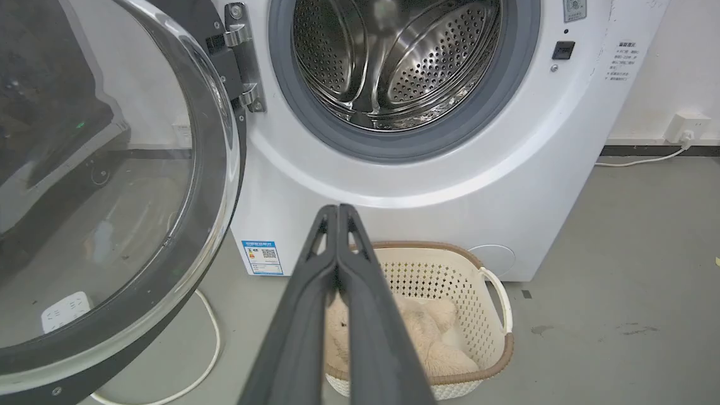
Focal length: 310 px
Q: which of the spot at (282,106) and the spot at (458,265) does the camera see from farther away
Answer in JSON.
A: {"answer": "spot at (458,265)"}
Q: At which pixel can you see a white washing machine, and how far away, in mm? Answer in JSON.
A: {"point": [423, 184], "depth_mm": 521}
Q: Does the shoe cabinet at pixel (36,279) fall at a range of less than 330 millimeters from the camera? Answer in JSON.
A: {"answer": null}
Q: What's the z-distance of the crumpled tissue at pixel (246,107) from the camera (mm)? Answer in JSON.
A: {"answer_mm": null}
